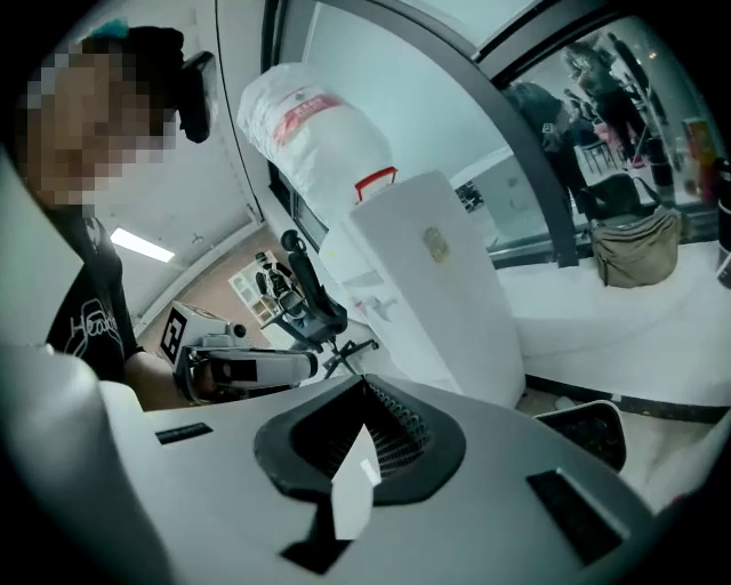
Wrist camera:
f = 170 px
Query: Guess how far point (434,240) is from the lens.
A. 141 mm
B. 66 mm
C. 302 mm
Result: C
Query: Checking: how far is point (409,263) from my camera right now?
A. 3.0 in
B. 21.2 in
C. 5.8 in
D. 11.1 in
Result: D
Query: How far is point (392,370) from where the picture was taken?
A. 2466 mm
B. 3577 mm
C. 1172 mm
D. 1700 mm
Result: C
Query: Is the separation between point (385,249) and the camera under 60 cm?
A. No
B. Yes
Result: B
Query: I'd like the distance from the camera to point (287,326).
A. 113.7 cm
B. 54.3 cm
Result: A
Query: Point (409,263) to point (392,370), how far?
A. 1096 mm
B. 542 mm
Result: A
